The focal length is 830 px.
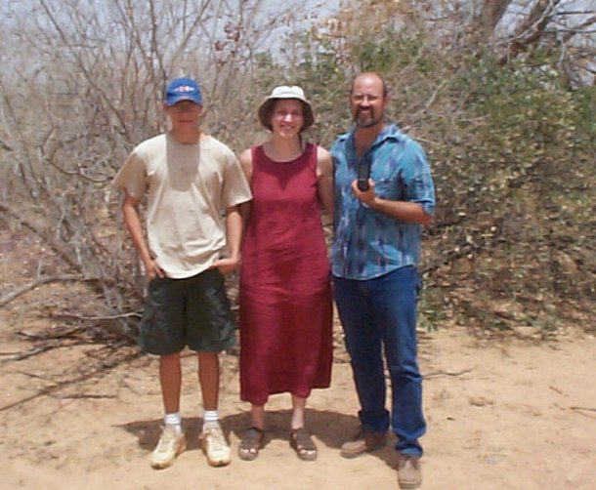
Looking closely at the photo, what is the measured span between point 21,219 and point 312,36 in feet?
8.76

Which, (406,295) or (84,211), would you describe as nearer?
(406,295)

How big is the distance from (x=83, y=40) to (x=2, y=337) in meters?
2.17

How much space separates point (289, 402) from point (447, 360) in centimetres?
136

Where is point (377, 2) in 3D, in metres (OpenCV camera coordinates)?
(0.73, -2.22, 7.61)

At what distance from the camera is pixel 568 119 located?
6.45m

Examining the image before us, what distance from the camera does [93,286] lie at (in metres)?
5.46

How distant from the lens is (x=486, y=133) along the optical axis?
20.6ft

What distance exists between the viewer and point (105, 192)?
5297mm

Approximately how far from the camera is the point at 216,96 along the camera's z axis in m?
5.42

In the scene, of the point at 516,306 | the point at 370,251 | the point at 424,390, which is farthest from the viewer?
the point at 516,306

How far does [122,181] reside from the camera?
150 inches

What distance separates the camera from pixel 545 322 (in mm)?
6273

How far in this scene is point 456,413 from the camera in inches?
188

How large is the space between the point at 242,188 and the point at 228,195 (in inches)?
3.0

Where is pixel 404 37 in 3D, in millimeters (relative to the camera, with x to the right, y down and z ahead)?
(892, -1730, 6941)

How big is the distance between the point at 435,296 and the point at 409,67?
1.81 m

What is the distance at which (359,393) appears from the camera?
4.07 metres

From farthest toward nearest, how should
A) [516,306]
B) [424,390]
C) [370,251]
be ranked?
[516,306] > [424,390] > [370,251]

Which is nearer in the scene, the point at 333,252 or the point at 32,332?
the point at 333,252

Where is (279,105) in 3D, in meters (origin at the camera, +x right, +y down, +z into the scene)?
(-0.08, -0.63, 3.77)

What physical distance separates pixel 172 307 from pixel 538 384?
2595 millimetres
